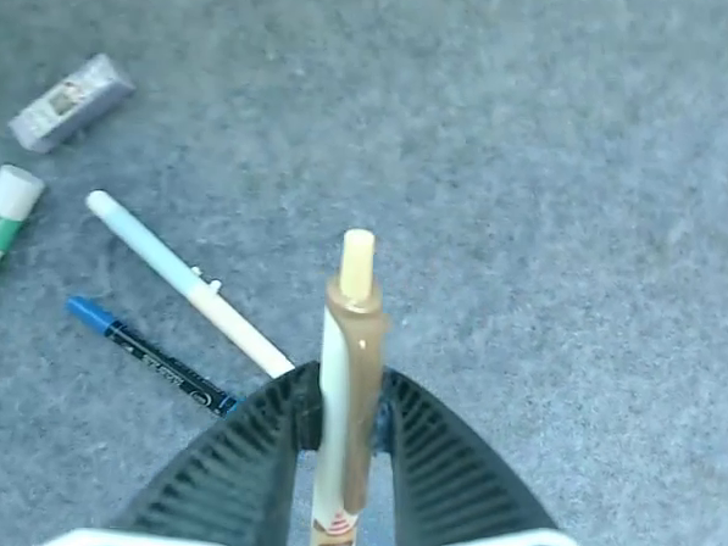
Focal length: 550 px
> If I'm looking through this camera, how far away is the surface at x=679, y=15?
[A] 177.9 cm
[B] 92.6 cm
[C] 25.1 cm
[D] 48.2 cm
[C] 25.1 cm
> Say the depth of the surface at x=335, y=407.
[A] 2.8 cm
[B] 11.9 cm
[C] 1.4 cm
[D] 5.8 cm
[B] 11.9 cm
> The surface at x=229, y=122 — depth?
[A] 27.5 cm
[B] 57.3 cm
[A] 27.5 cm
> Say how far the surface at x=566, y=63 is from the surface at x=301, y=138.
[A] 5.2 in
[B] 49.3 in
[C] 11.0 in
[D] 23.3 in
[A] 5.2 in
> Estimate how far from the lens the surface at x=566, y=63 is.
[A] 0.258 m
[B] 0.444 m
[A] 0.258 m
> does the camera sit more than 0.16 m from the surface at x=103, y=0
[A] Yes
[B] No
[A] Yes
